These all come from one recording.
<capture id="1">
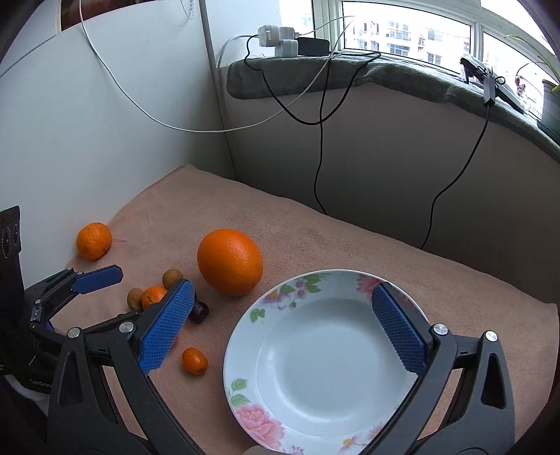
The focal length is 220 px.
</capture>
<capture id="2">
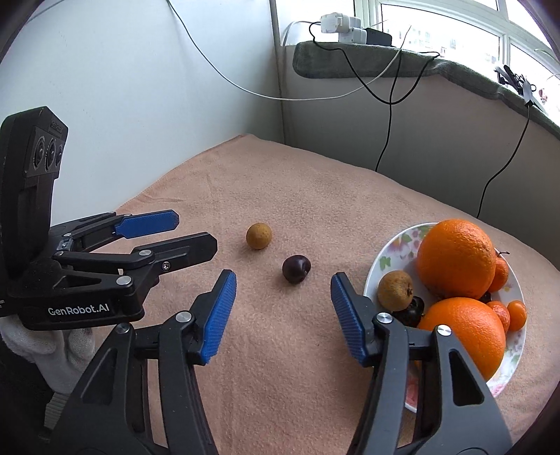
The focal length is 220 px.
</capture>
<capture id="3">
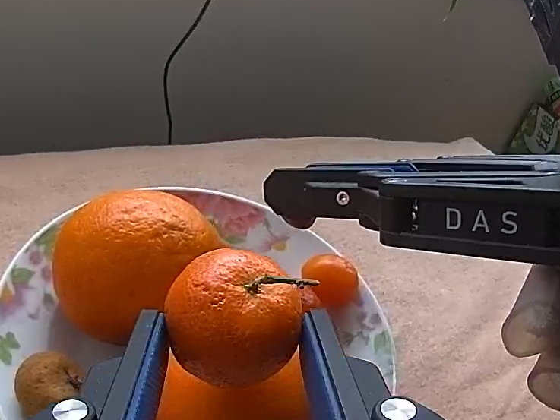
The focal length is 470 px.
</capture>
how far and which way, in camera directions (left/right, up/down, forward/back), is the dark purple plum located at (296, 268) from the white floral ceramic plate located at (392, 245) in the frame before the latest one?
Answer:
Left by 8.1 cm, down by 1.9 cm, forward by 1.2 cm
